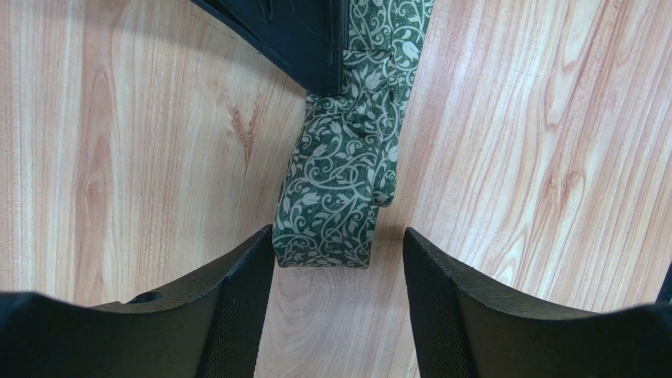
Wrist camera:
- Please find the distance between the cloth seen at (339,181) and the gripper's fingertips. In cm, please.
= 3.6
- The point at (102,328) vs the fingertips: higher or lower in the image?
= lower
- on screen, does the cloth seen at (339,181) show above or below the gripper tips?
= above
